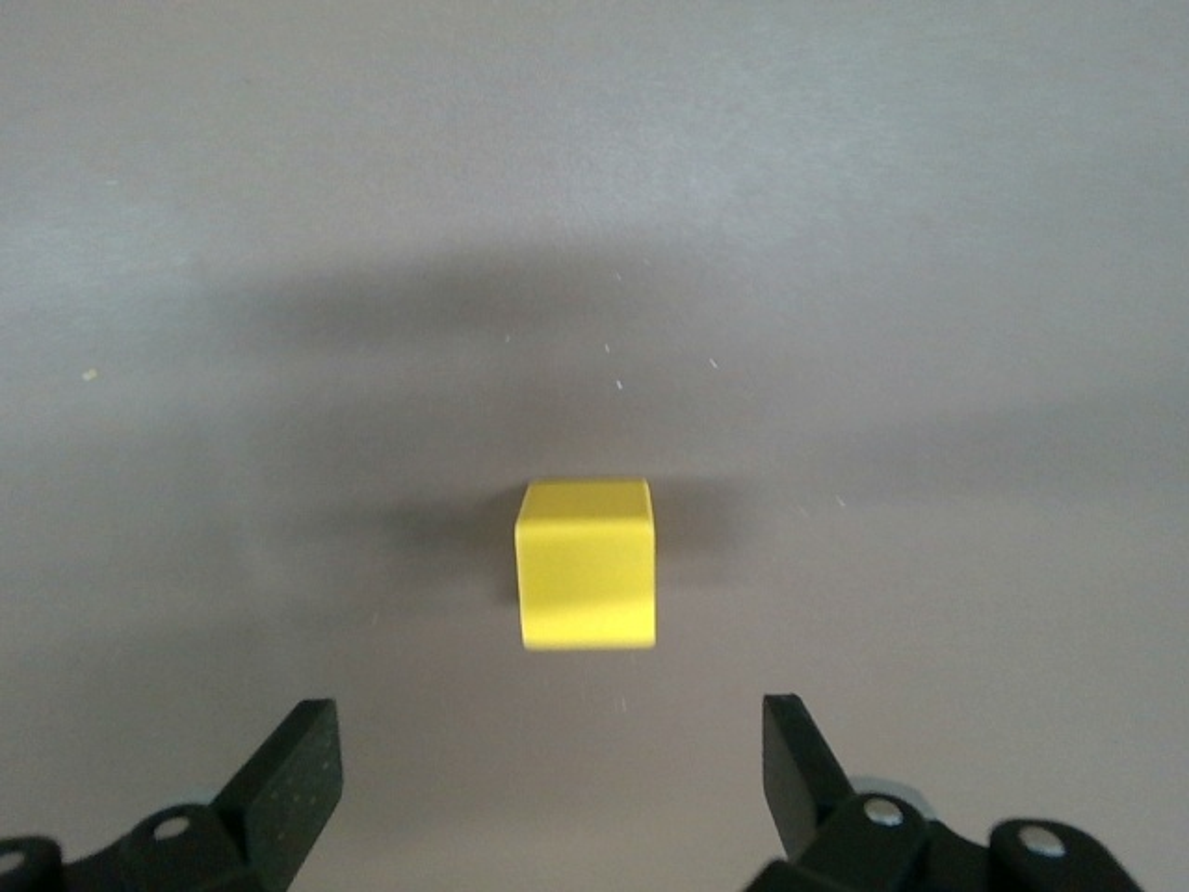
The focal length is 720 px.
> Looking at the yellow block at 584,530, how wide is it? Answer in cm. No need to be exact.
Looks like 5 centimeters.
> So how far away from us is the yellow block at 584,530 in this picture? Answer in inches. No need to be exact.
Looks like 10 inches.
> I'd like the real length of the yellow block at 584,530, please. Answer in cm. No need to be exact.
I make the yellow block at 584,530 about 7 centimeters.
